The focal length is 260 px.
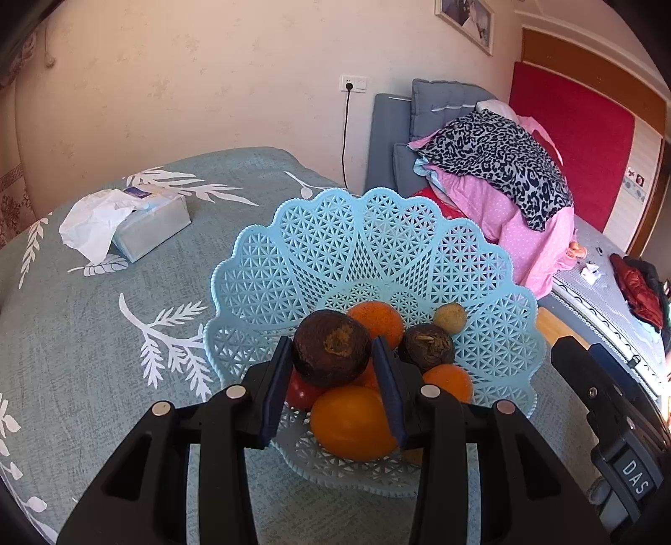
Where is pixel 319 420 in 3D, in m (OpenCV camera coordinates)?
(-0.006, 0.063, 0.102)

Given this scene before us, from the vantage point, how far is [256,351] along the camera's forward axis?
0.144 m

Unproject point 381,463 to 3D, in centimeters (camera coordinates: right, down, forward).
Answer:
(2.3, 8.8, 9.7)

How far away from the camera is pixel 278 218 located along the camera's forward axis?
7.42 inches

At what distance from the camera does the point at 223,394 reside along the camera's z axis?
0.072 metres

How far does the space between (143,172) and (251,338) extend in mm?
405

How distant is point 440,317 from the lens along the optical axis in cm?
17.2

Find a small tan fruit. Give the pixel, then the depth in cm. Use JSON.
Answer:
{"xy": [450, 318], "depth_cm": 16.8}

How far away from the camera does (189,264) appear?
0.738 ft

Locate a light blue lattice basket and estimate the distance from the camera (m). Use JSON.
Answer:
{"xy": [377, 251], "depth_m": 0.223}

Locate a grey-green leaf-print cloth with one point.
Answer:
(84,335)

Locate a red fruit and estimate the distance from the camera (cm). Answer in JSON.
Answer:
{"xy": [302, 392], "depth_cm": 12.1}

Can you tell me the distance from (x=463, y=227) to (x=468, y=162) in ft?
3.824

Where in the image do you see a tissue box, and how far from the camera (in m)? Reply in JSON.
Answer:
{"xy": [146, 218], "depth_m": 0.214}

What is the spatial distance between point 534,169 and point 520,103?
2689 millimetres

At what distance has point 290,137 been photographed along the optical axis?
3.473 ft

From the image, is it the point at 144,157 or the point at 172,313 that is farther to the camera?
the point at 144,157

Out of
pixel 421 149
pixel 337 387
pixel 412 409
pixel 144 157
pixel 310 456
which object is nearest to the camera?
pixel 412 409

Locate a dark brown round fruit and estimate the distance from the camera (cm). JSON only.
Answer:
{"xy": [331, 354], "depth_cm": 11.2}

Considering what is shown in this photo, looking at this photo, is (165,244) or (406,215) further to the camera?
(165,244)

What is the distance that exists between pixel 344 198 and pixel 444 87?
1.530 m

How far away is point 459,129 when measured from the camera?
114.8 cm

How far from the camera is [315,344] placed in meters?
0.114
